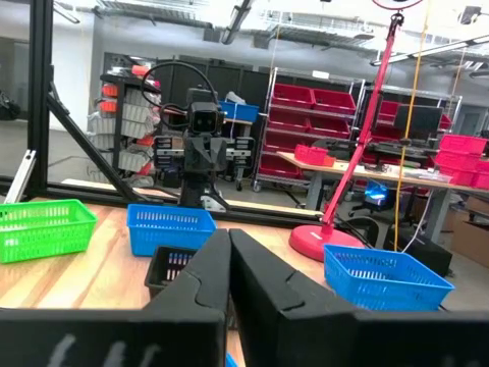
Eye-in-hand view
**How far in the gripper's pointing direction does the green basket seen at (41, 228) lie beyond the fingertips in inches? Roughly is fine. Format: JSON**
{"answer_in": 13}

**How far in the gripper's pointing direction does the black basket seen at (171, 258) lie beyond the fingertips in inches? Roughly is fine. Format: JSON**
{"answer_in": 12}

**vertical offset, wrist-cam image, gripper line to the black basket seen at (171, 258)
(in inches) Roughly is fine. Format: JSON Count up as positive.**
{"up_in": -8}

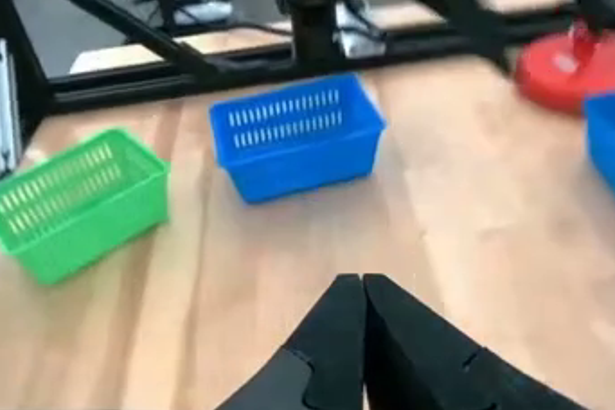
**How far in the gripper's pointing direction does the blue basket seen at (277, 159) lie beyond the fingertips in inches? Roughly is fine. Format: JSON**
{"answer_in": 15}

